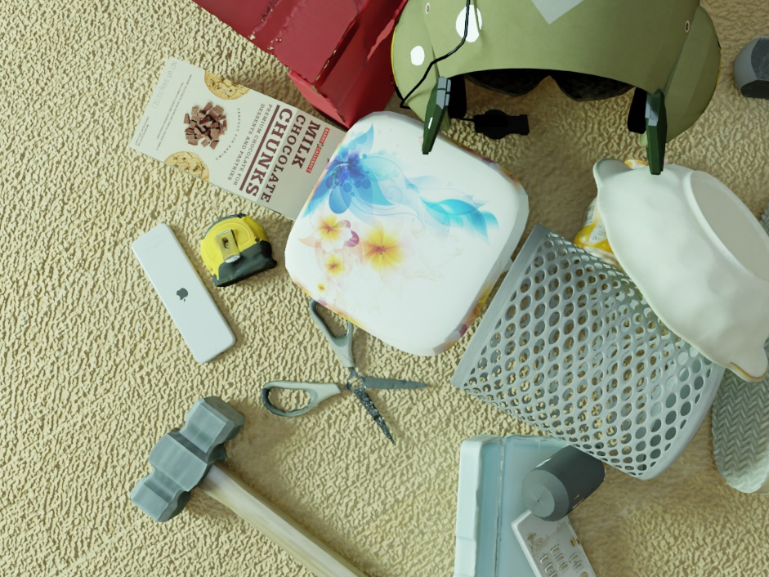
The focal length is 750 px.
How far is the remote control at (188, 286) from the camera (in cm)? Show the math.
Edges: (148, 232), (219, 354)
Physical size parallel to the image plane: about 14.3 cm
Size in pixels = sqrt((219 - 148)^2 + (354 - 232)^2) = 141 px
Distance from the camera = focal length * physical size / size in pixels = 750 * 14.3 / 141 = 76.1 cm
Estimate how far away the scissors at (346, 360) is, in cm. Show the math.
Edges: (309, 314), (427, 386)
Physical size parallel to the image plane: about 13.4 cm
Size in pixels = sqrt((427 - 309)^2 + (386 - 314)^2) = 138 px
Distance from the camera = focal length * physical size / size in pixels = 750 * 13.4 / 138 = 72.8 cm
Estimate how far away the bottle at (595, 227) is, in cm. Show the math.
Edges: (629, 159), (603, 262)
Physical size parallel to the image plane: about 9.7 cm
Size in pixels = sqrt((629 - 603)^2 + (262 - 159)^2) = 106 px
Distance from the camera = focal length * physical size / size in pixels = 750 * 9.7 / 106 = 68.6 cm
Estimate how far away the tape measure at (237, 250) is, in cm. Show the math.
Edges: (202, 261), (267, 236)
Physical size parallel to the image plane: about 6.8 cm
Size in pixels = sqrt((267 - 202)^2 + (261 - 236)^2) = 70 px
Distance from the camera = focal length * physical size / size in pixels = 750 * 6.8 / 70 = 72.9 cm
